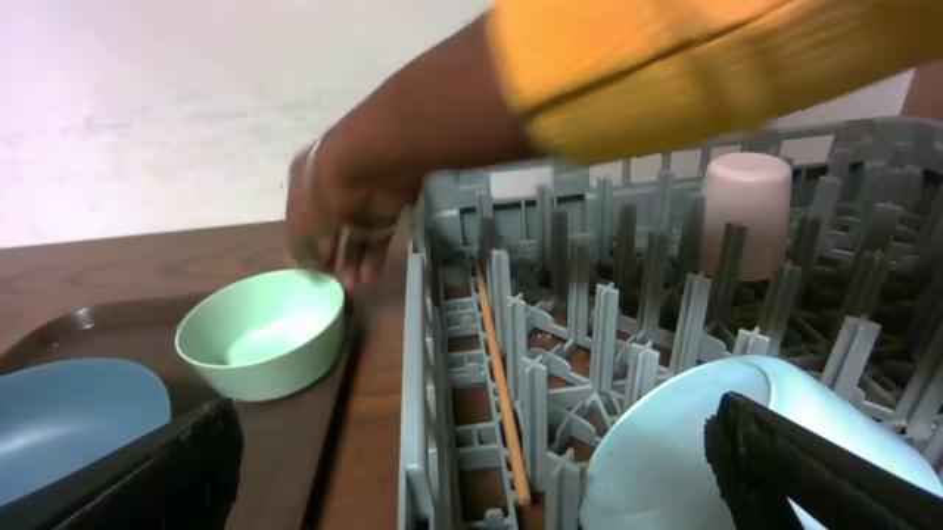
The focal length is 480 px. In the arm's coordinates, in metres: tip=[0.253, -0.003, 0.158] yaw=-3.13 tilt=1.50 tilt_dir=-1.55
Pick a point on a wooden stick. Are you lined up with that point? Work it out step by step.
Wooden stick: pixel (501, 389)
Spot straight below the gripper: below the picture
Offset right in the picture ≈ 0.005 m
Offset up in the picture ≈ 0.167 m
Picture right, in the arm's axes = (cos(yaw), sin(yaw)) = (cos(-3.13), sin(-3.13)) = (-1.000, -0.012)
Picture up, in the arm's axes = (-sin(yaw), cos(yaw)) = (0.012, -1.000)
Move = offset right · picture right + offset up · picture up = 0.005 · (-1.000, -0.012) + 0.167 · (0.012, -1.000) = (-0.003, -0.167) m
New position = tip + move = (0.253, -0.003) + (-0.003, -0.167) = (0.250, -0.170) m
Length of the move = √((-0.003)² + (-0.167)²) = 0.167 m
Lined up (within 0.02 m)? 0.167 ≥ 0.02, so no
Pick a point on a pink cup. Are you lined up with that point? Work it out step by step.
Pink cup: pixel (750, 208)
Spot straight below the gripper: below the picture
Offset right in the picture ≈ 0.198 m
Offset up in the picture ≈ 0.257 m
Picture right, in the arm's axes = (cos(yaw), sin(yaw)) = (cos(-3.13), sin(-3.13)) = (-1.000, -0.012)
Picture up, in the arm's axes = (-sin(yaw), cos(yaw)) = (0.012, -1.000)
Move = offset right · picture right + offset up · picture up = 0.198 · (-1.000, -0.012) + 0.257 · (0.012, -1.000) = (-0.195, -0.259) m
New position = tip + move = (0.253, -0.003) + (-0.195, -0.259) = (0.058, -0.262) m
Length of the move = √((-0.195)² + (-0.259)²) = 0.324 m
Lined up (within 0.02 m)? 0.324 ≥ 0.02, so no
